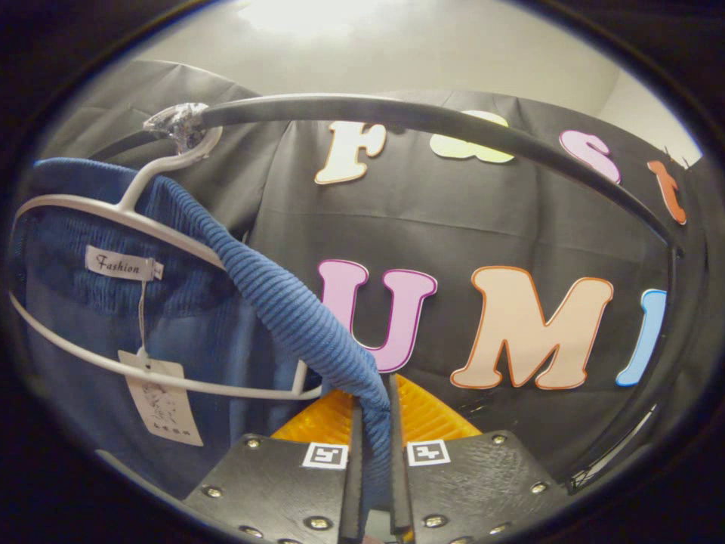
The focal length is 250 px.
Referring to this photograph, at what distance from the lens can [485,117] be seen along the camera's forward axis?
512 mm

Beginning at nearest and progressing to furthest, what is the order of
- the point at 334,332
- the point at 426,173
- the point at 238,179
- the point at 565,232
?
the point at 334,332 < the point at 565,232 < the point at 426,173 < the point at 238,179

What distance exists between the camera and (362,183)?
0.613 meters

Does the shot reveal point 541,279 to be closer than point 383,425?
No

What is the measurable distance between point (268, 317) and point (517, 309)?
1.535 ft

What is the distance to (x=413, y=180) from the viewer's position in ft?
1.837

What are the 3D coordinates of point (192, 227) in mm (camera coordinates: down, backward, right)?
(-28, -102, -92)

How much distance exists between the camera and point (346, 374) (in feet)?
0.345

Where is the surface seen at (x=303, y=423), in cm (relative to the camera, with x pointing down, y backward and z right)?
(7.7, -8.5, -2.8)

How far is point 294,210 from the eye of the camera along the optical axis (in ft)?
2.283

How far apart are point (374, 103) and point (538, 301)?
0.485m

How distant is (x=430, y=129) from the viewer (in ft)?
0.305

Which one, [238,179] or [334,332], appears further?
[238,179]

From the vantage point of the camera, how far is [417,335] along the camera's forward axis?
496 mm

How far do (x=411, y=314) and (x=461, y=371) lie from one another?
0.185m

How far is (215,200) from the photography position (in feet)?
2.072

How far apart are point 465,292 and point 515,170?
37.9cm
